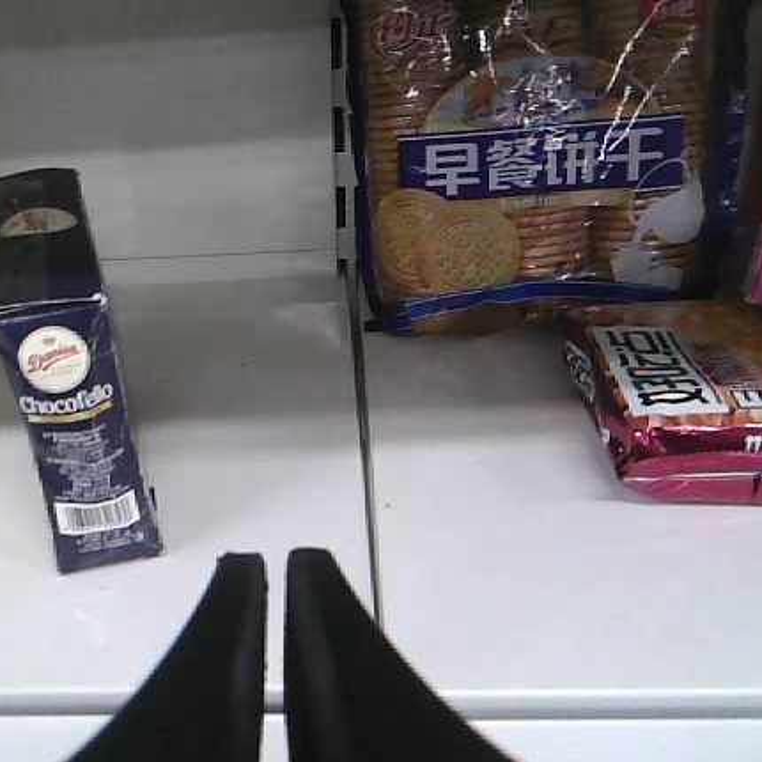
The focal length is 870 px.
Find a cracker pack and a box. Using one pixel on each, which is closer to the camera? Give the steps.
Cracker pack: pixel (530, 137), depth ≈ 43.6 cm
Box: pixel (46, 314), depth ≈ 29.0 cm
Compare the depths: 29.0 < 43.6
Closer to the camera: box
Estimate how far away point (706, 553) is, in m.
0.325
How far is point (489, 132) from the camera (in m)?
0.435
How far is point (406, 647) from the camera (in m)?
0.299
